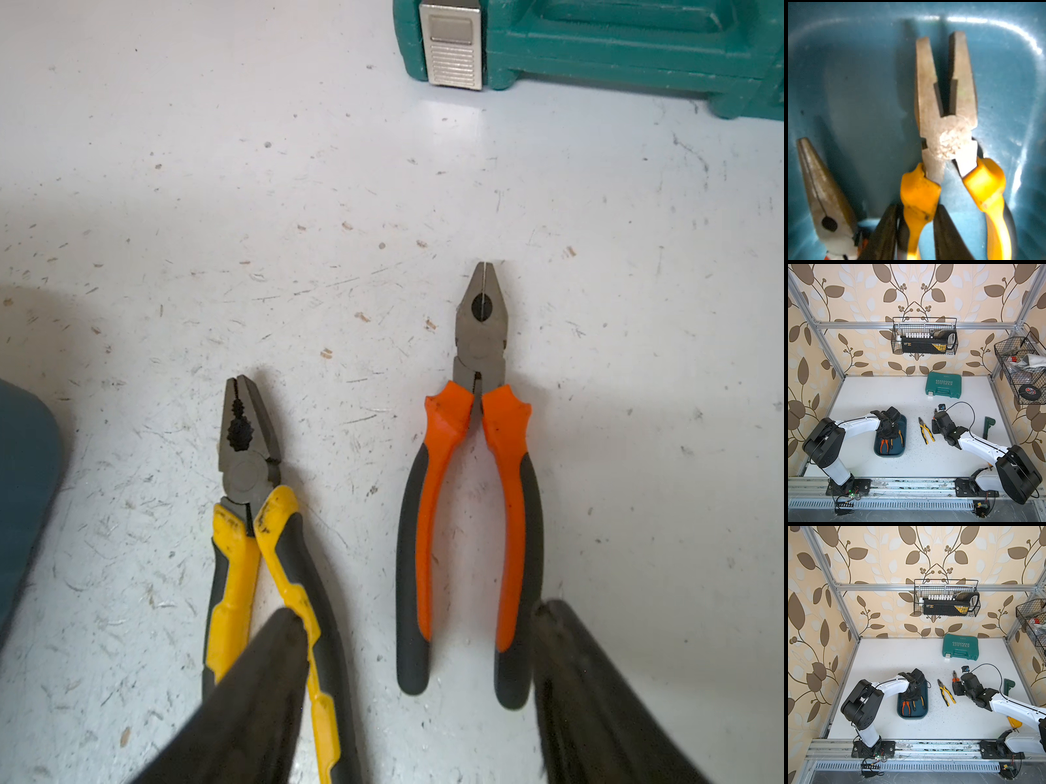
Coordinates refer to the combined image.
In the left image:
Advance the TCP 10cm along its approach direction: would it remain short of the green tool case seen at (690, 54)? Format: JSON

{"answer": true}

Report the green tool case seen at (690, 54)'s offset above or below the gripper's aim line in the gripper's own frame. Measure in centimetres. Format: JSON Use signs: + is down.

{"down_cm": -12.5}

Operator check: the green tool case seen at (690, 54) left or right of TCP? Format: JSON

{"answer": "right"}

